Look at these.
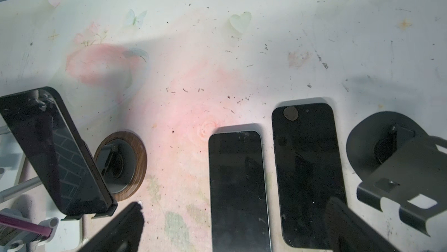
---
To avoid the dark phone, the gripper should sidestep right.
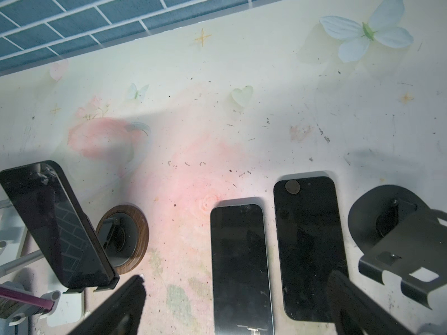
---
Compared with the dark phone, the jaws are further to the right in the image.
